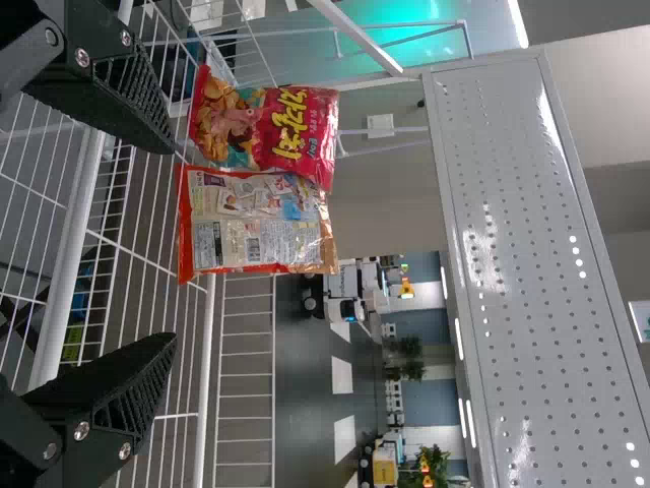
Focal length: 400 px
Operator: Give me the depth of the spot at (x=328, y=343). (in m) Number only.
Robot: 5.906
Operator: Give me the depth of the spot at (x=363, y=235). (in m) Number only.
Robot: 2.086
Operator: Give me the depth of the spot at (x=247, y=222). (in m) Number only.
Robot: 0.524
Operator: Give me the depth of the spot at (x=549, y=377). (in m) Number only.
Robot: 0.462
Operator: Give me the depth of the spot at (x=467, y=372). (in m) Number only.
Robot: 0.479
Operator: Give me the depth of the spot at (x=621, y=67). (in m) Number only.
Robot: 1.673
